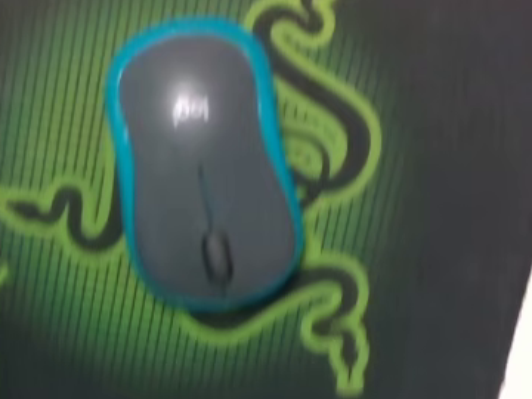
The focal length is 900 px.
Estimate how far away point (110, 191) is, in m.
0.31
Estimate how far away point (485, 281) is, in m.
0.32
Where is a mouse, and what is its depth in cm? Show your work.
Pixel: (210, 206)
Edge pixels: (178, 22), (228, 308)
Size in pixels = √((228 - 178)² + (308 - 22)²) = 290 px
Real size ≈ 9.4 cm
Distance from the camera = focal length · real size / size in pixels = 900 · 9.4 / 290 = 29.2 cm
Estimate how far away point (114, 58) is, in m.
0.31
